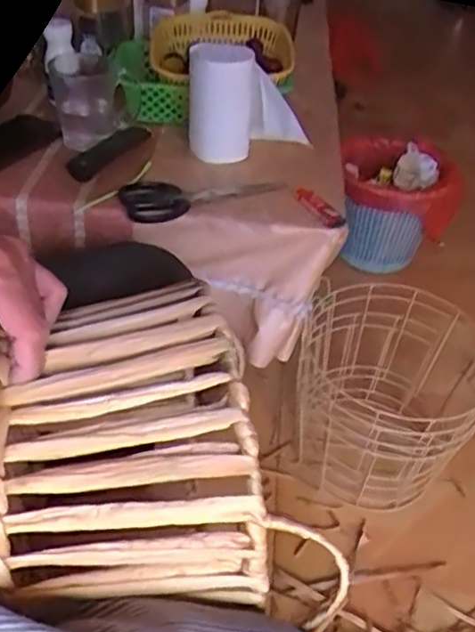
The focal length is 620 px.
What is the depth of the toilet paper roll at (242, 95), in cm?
77.9
